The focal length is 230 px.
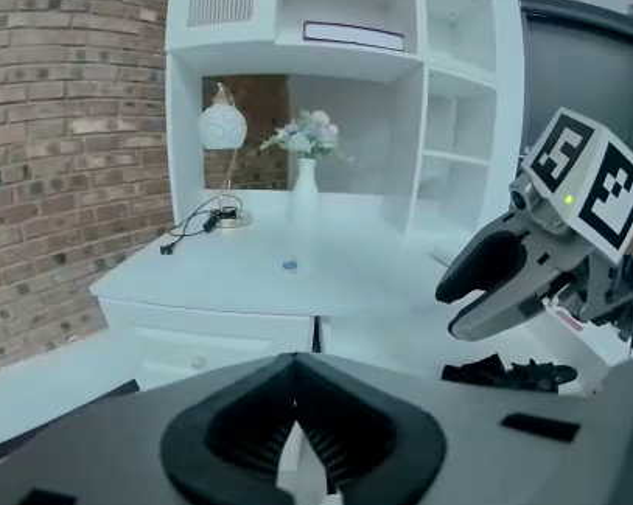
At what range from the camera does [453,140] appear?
0.787 m

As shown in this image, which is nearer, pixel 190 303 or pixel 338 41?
pixel 190 303

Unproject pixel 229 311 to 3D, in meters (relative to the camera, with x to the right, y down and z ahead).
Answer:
(-0.129, 0.091, 0.335)

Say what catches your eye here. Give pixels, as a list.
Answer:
- umbrella (504, 373)

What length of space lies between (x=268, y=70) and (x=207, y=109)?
29.2 cm

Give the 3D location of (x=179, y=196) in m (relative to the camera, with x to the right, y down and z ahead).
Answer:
(-0.398, -0.161, 0.604)

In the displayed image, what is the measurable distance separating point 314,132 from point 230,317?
0.537 m

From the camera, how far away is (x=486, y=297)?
0.534ft

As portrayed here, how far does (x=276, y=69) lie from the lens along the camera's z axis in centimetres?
62.3

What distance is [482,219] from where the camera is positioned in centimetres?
70.7

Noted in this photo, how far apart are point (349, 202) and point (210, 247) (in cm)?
53.2

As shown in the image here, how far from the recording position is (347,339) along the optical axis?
0.451 metres

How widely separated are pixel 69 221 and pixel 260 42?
2.562ft

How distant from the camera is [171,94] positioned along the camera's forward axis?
0.473 meters

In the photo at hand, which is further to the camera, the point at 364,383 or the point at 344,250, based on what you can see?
the point at 344,250

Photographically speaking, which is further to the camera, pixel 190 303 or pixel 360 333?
pixel 360 333

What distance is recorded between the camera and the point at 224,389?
75mm

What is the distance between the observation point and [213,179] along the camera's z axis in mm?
930
